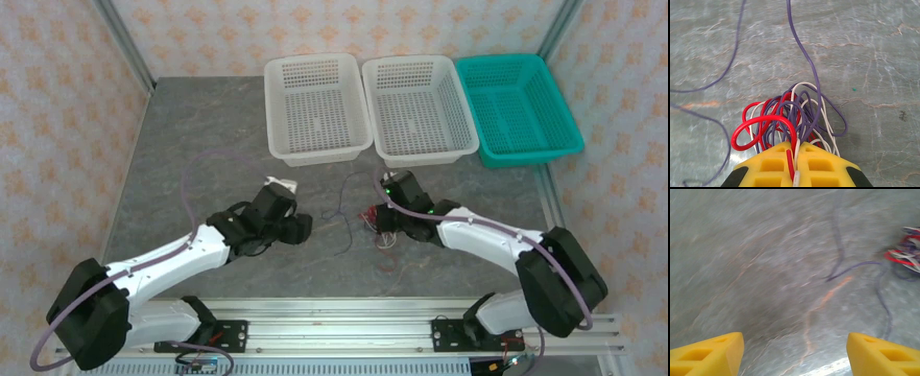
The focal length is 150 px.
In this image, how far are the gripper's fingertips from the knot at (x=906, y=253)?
8 inches
